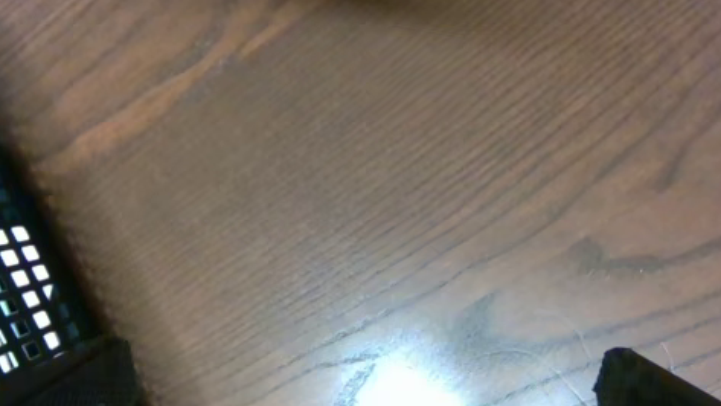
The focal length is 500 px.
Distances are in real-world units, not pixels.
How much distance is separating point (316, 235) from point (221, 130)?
7.9 cm

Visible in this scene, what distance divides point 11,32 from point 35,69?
2.6cm

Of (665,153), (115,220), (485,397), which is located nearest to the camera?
(665,153)

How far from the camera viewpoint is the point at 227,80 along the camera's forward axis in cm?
27.4

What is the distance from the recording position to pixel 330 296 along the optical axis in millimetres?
277

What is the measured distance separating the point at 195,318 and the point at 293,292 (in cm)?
6.2

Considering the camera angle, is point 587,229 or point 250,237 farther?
point 250,237

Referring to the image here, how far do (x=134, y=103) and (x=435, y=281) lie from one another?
19.8 cm

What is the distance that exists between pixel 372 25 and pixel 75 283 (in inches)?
9.07

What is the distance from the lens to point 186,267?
0.288m

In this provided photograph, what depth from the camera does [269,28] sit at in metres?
0.268

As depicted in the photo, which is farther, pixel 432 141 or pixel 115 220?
pixel 115 220

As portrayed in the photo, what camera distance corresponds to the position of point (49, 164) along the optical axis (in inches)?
11.59

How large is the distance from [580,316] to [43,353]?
276 millimetres

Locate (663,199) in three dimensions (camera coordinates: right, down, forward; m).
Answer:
(0.153, -0.002, 0.247)

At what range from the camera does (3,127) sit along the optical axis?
0.297 meters

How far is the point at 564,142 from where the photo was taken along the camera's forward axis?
0.826 feet

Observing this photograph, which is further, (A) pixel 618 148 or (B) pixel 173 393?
(B) pixel 173 393

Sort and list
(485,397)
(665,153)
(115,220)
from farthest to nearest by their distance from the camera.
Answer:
(115,220) → (485,397) → (665,153)

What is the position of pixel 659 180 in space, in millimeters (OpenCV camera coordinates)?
(150, -11, 247)

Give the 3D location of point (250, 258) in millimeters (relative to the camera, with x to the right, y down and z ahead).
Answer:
(-62, 32, 282)

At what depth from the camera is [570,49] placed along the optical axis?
24.7 cm

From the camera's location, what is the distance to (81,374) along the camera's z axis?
8.1 centimetres
